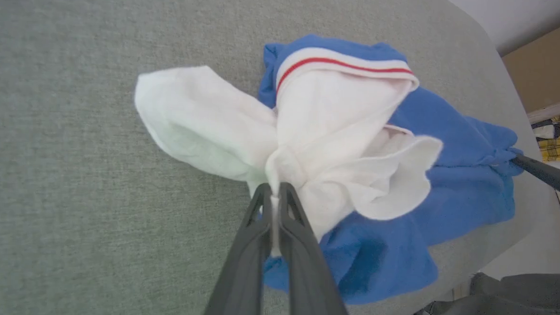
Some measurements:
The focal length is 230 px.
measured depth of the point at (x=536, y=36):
0.85 metres
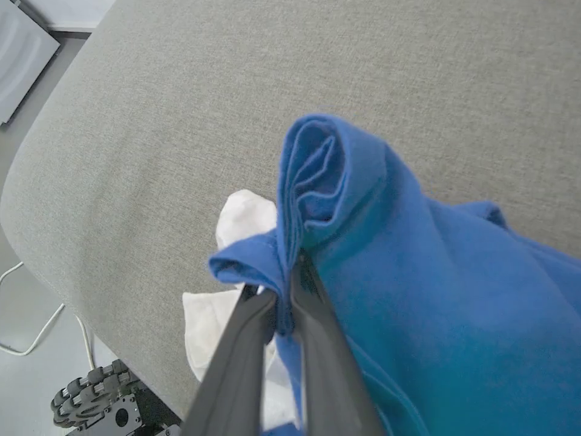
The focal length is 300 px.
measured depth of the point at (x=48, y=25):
1.15 metres
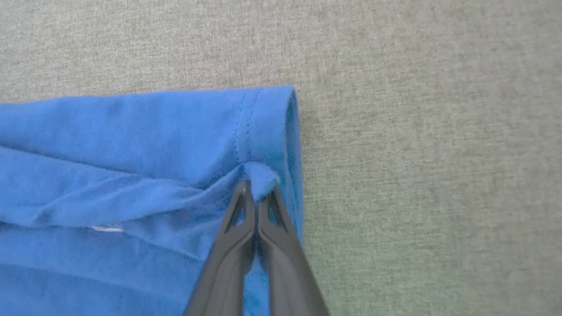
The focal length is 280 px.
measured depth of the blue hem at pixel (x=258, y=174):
0.09 metres
